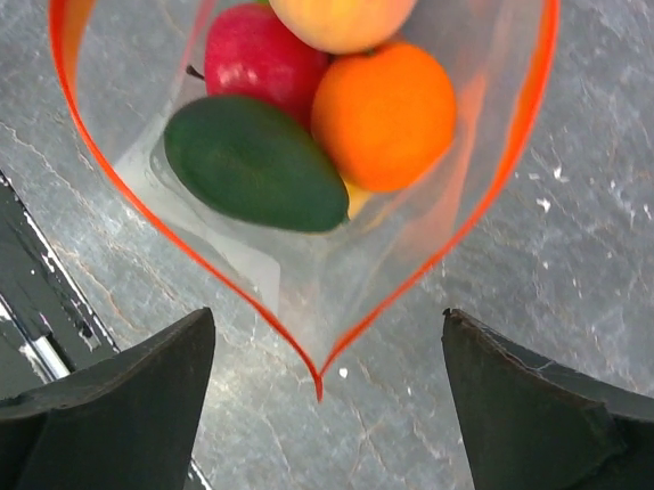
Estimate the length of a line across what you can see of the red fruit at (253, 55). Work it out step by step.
Actual size ≈ 6.5 cm
Edges: (206, 39), (320, 78)
Apparent size = √((320 - 206)² + (78 - 39)²) = 120 px
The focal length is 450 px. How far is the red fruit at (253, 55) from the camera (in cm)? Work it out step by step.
Depth = focal length × actual size / apparent size = 450 × 6.5 / 120 = 24.4 cm
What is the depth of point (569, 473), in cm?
7.2
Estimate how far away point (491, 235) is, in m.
0.339
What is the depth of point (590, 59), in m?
0.319
